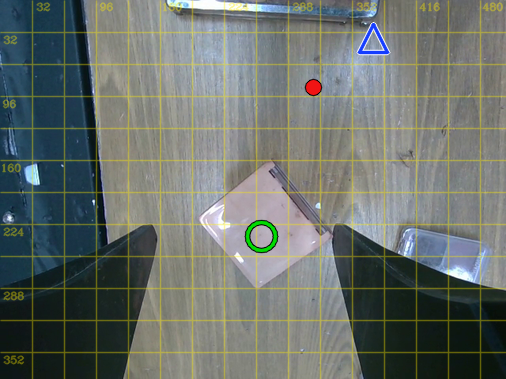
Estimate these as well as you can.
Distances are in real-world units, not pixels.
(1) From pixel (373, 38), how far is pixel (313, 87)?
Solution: Around 4.6 centimetres.
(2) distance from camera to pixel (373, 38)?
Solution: Around 19.0 centimetres.
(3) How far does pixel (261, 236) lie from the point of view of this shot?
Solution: Around 21.3 centimetres.
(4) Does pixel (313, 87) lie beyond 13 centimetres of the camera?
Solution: Yes.
